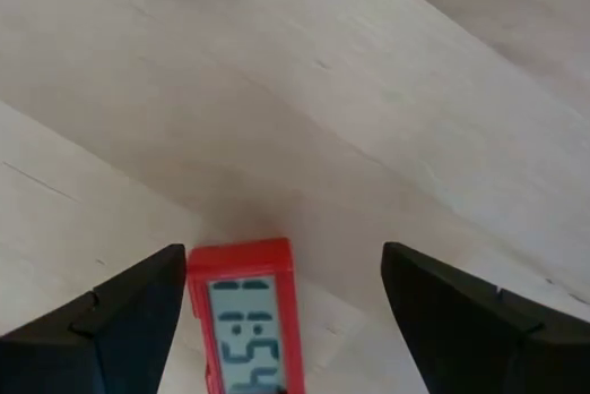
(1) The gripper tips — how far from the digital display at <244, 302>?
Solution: 2.0 cm
